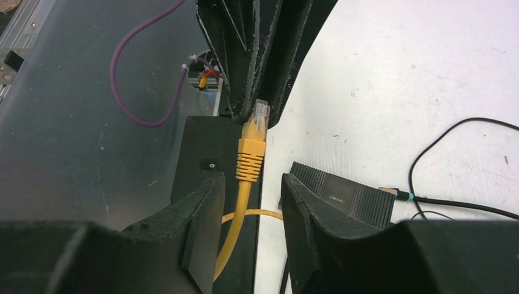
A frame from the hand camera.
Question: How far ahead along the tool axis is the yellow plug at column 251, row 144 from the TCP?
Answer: Along the gripper's pointing direction, the yellow plug at column 251, row 144 lies ahead of the fingertips by 0.8 cm.

